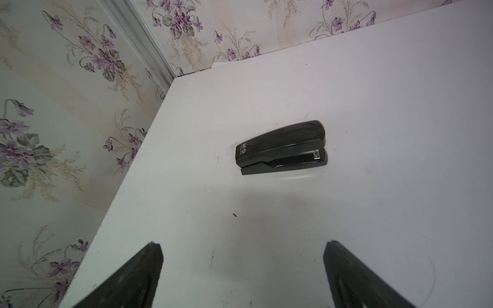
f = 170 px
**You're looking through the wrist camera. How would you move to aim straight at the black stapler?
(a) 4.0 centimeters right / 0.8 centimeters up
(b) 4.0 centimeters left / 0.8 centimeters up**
a

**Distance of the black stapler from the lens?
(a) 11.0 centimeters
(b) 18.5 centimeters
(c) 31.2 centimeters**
b

